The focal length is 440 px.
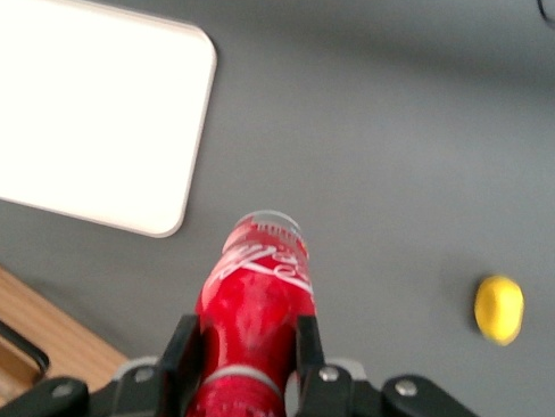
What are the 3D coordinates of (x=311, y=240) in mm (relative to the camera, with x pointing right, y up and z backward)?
(44, -43, -585)

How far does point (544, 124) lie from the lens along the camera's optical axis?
0.56 meters

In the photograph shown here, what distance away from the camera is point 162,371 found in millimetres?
112

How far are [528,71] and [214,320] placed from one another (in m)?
0.56

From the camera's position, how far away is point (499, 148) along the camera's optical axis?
56.4 centimetres

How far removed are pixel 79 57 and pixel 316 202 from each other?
0.35 meters

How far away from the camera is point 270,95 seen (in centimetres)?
54.9

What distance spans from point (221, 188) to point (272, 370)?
0.45 m

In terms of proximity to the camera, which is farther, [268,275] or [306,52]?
[306,52]

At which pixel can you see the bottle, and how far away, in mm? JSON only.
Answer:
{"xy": [254, 307], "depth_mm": 148}

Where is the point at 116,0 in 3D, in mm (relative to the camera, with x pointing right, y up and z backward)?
(-200, 258, -525)

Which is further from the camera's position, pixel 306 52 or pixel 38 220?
pixel 38 220

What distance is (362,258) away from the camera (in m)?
0.59

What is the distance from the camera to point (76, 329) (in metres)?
0.60

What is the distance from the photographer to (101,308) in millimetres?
604

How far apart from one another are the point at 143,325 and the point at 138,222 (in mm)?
145

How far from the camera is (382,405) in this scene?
0.10 m
